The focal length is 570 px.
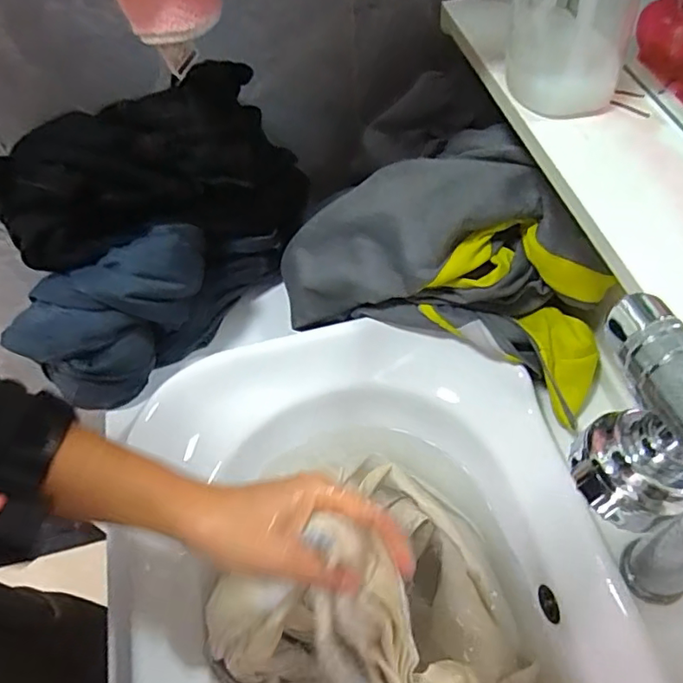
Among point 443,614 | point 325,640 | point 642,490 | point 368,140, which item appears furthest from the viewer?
point 368,140

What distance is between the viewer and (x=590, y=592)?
16.33 inches

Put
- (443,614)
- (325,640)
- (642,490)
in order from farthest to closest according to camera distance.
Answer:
(443,614)
(325,640)
(642,490)

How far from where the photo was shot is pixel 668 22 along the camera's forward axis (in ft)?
1.153

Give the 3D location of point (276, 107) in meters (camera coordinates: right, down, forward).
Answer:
(-0.062, -0.230, 0.577)

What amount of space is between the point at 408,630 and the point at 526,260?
304 millimetres

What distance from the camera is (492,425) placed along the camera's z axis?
0.494 metres

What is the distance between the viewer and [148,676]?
1.320 ft

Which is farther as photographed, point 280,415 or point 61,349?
point 280,415

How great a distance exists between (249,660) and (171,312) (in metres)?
0.283

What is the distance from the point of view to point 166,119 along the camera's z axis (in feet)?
1.575

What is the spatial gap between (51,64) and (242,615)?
48.4 cm

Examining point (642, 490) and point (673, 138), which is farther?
point (673, 138)

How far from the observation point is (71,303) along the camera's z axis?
0.494 meters

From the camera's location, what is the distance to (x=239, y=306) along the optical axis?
596 millimetres

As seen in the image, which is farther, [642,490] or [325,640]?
[325,640]

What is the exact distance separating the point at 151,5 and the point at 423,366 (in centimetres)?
33.7

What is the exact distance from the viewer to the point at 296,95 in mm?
576

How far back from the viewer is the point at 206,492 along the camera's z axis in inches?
13.93

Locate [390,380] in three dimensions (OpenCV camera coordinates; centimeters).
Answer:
(4.8, 3.7, 53.6)

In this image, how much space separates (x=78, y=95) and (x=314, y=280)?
0.892ft

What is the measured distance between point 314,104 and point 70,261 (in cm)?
27.8

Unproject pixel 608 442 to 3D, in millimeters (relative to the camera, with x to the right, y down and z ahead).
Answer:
(111, 42, 222)
